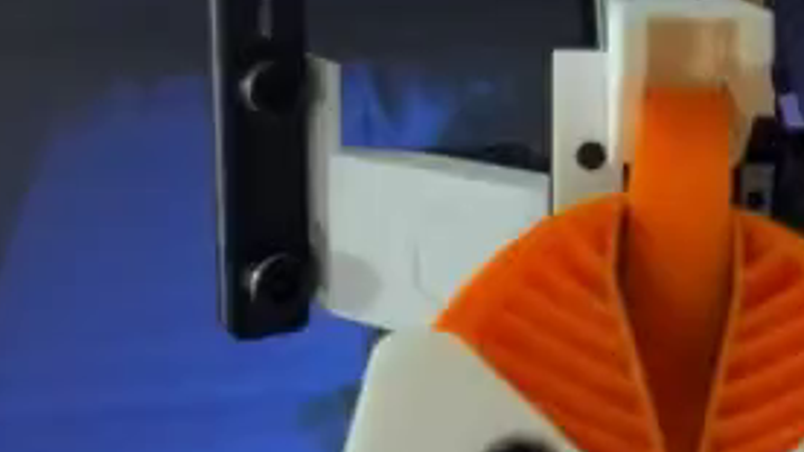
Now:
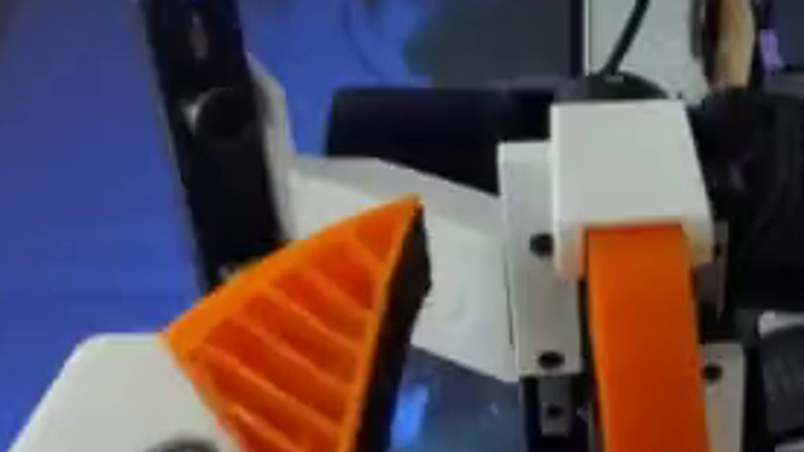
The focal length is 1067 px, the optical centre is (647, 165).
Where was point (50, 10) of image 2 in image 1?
[82, 136]
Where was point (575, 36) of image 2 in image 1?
hidden
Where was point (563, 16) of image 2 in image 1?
hidden
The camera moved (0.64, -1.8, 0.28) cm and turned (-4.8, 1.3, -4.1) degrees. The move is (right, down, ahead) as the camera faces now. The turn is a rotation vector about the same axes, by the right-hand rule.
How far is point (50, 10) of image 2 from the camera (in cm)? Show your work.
In image 1: (82, 136)
Lens distortion: small
With the camera's turn undone = (82, 136) rotated by (4.8, -1.3, 4.1) degrees = (53, 3)
Shift in y = 3 − 10 = -7 px, too small to triangulate
Estimated depth ≈ 302.5 cm
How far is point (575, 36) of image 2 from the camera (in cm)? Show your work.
In image 1: hidden, so can't triangulate
Estimated depth ≈ 321.0 cm
